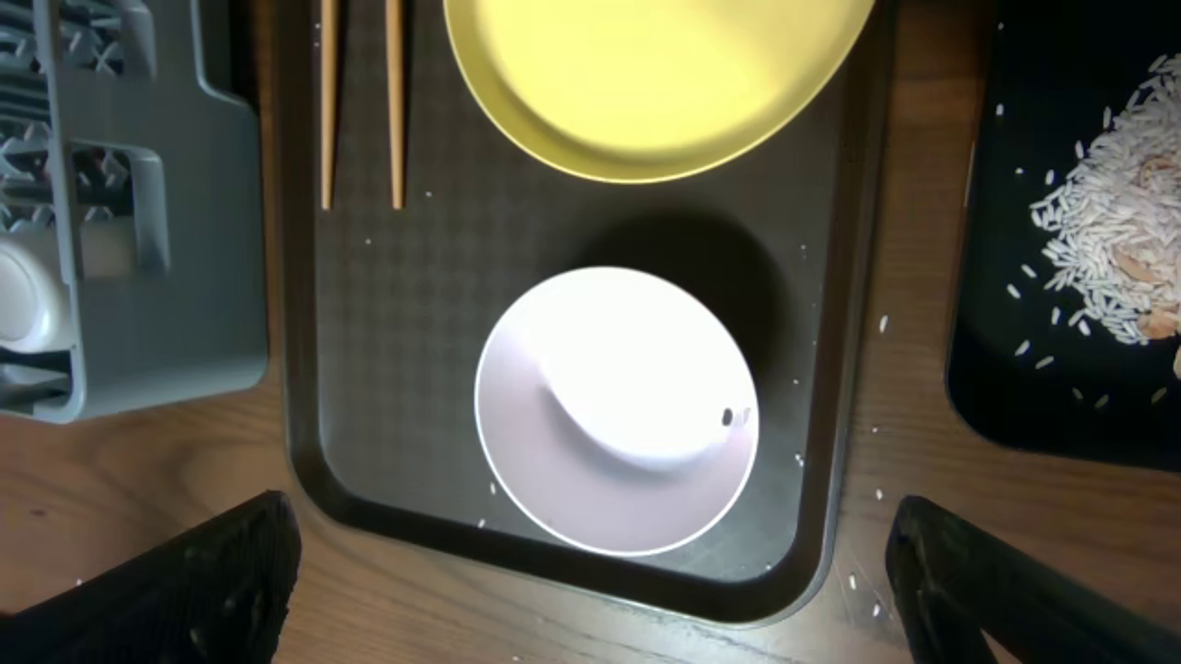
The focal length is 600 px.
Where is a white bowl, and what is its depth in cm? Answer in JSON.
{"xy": [617, 404], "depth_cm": 28.8}
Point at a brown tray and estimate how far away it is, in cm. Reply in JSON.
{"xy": [403, 279], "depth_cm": 32.3}
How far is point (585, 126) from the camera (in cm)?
27.4
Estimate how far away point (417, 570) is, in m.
0.35
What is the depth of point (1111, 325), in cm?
22.0
